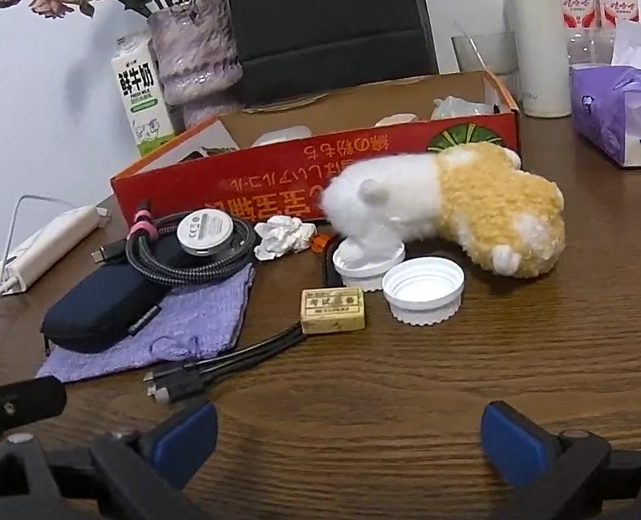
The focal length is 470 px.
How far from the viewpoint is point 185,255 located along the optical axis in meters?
0.325

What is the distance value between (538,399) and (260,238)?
22.0cm

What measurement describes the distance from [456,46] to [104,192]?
0.746 meters

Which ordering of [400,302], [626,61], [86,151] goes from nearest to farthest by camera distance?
1. [400,302]
2. [626,61]
3. [86,151]

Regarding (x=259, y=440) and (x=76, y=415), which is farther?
(x=76, y=415)

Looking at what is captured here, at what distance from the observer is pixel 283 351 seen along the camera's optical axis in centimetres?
23.3

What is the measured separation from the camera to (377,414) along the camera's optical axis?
181 millimetres

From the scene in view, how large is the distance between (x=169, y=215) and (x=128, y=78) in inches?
17.88

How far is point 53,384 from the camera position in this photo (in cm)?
18.3

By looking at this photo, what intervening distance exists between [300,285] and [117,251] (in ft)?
0.448

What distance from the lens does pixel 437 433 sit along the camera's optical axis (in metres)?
0.165

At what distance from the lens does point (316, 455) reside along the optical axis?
0.556 feet

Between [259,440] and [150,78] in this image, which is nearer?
[259,440]

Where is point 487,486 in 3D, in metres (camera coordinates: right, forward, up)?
(0.055, 0.138, -0.075)

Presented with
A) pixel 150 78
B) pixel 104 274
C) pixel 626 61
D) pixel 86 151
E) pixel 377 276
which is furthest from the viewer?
pixel 86 151

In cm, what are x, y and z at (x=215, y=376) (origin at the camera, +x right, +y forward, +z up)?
(-5.1, 22.1, -5.5)

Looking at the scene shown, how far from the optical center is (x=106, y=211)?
543mm

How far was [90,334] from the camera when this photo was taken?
258mm

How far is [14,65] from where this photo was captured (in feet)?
2.730

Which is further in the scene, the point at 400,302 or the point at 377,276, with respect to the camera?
the point at 377,276

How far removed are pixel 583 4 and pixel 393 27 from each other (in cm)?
25.9

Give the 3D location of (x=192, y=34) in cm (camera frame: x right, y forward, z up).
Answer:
(-18.0, 59.3, 31.6)

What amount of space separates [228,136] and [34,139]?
2.152 ft
